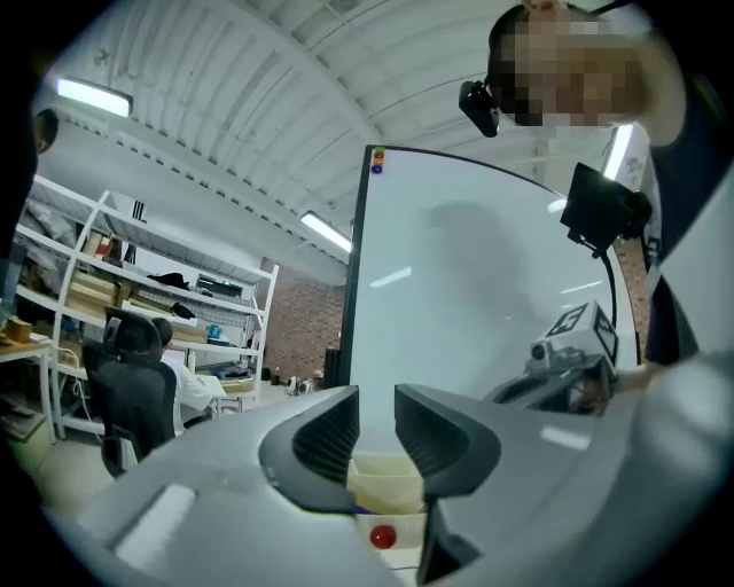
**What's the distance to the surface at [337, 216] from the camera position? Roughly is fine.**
approx. 219 centimeters

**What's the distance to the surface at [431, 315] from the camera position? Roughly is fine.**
approx. 29 centimeters

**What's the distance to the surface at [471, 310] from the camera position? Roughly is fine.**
approx. 29 centimeters

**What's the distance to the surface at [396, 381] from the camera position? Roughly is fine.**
approx. 26 centimeters

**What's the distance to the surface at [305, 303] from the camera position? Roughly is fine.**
approx. 407 centimeters

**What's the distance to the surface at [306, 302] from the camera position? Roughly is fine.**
approx. 406 centimeters

